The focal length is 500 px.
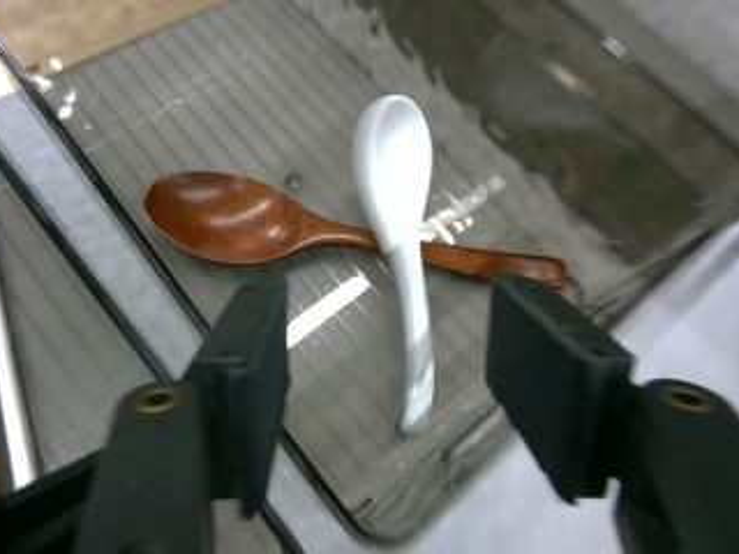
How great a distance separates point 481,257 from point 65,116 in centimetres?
20.4

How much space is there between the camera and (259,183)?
8.31 inches

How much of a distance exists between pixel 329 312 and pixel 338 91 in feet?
0.404

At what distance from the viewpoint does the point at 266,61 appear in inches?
10.33

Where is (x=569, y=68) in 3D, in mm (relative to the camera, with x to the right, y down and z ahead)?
(102, -107, 261)

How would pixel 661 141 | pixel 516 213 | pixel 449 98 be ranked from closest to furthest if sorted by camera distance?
pixel 661 141
pixel 516 213
pixel 449 98

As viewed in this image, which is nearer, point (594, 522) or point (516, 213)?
point (594, 522)

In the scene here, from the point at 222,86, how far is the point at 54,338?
0.144 meters

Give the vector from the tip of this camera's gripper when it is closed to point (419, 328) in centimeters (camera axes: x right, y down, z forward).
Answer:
(1.6, 1.4, 9.7)

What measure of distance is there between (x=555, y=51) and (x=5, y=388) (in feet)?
0.975

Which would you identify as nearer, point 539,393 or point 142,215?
point 539,393

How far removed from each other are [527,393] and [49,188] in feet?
0.717

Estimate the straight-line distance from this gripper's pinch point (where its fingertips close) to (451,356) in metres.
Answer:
0.108

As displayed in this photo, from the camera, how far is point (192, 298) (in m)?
0.205

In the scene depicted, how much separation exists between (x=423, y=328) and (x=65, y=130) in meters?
0.188

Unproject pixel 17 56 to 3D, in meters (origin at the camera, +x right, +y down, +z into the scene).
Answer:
(-0.171, -0.107, 0.235)

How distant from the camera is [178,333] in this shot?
7.80 inches

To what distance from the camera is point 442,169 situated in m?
0.252

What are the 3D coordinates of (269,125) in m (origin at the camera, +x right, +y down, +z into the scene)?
(-0.050, -0.075, 0.246)

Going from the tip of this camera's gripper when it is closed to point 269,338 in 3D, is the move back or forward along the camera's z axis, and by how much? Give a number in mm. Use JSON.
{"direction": "back", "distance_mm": 32}

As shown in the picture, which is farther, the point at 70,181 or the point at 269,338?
the point at 70,181

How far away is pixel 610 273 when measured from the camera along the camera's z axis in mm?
244

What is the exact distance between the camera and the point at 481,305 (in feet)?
0.742

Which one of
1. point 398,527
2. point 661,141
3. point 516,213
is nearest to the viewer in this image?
point 398,527

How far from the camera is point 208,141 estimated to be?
0.776ft

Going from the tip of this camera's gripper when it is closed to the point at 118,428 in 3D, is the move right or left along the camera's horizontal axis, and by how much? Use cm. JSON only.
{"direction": "left", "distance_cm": 3.6}

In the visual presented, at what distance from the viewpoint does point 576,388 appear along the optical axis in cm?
7.3
